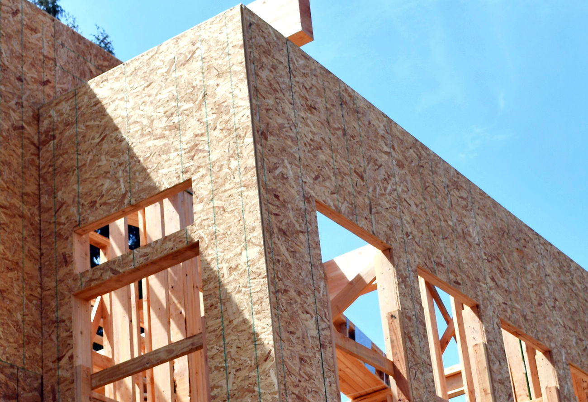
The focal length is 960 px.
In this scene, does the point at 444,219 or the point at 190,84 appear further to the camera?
the point at 444,219

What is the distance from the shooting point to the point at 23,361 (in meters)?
9.28

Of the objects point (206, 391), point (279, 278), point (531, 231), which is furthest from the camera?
point (531, 231)

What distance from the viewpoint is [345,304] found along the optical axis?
10.9 m

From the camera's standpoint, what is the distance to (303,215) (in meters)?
9.30

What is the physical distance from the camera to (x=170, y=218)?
446 inches

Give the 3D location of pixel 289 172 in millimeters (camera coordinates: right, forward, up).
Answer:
(-46, 9359, 277)

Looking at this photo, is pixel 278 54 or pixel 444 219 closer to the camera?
pixel 278 54

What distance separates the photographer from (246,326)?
838cm

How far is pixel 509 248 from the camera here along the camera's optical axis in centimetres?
1326

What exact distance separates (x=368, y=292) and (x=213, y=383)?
5742 millimetres

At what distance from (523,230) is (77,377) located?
736cm

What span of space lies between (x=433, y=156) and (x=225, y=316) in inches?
186

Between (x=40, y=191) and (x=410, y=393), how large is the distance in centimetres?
445

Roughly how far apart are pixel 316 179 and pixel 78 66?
375 centimetres

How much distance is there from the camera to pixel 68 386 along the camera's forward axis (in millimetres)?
9156

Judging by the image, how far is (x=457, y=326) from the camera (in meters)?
12.0

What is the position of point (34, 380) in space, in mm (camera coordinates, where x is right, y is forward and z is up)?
(-2511, 9312, -1742)

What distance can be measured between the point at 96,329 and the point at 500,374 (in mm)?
5187

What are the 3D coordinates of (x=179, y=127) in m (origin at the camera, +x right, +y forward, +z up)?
(-1.15, 9.63, 0.73)

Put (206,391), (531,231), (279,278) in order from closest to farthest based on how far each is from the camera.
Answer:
(279,278) < (206,391) < (531,231)

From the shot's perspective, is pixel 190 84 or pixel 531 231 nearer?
pixel 190 84

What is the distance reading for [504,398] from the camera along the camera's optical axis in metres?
11.3
